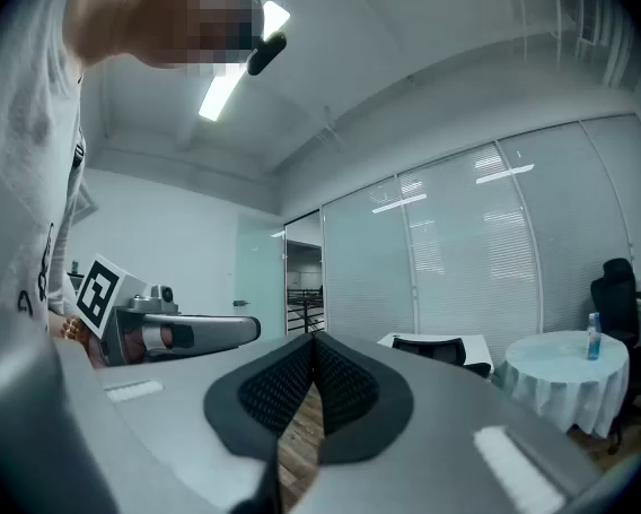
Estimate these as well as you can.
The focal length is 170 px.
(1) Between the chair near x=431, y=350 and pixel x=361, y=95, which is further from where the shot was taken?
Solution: Between the chair near x=431, y=350 and pixel x=361, y=95, the one that lies farther from the camera is pixel x=361, y=95.
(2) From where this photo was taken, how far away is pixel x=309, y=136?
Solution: The camera depth at pixel x=309, y=136 is 8.2 ft.
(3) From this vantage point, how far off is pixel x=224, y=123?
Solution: Pixel x=224, y=123 sits 6.8 ft from the camera.
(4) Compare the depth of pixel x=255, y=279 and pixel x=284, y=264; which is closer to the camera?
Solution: Of pixel x=255, y=279 and pixel x=284, y=264, the shallower in depth is pixel x=255, y=279.
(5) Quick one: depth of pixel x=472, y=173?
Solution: From where the picture was taken, pixel x=472, y=173 is about 4.3 ft away.
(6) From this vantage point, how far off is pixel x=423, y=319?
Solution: Pixel x=423, y=319 lies at roughly 5.5 ft from the camera.
